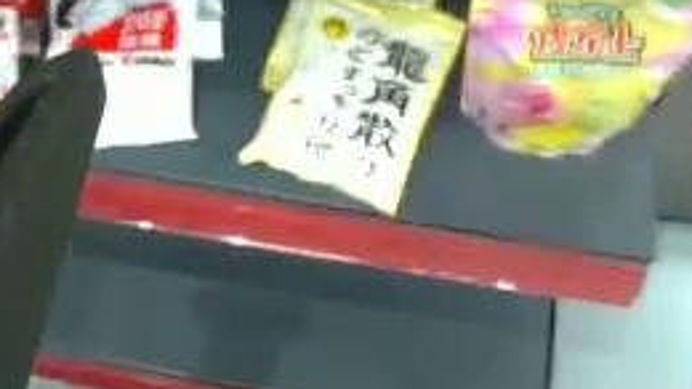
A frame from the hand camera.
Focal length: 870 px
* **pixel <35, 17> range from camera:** 0.74 metres.
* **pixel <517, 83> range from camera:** 0.67 metres.
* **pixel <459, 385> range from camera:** 1.06 metres.
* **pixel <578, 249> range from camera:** 0.70 metres.
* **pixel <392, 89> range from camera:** 0.73 metres.
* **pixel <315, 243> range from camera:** 0.73 metres.
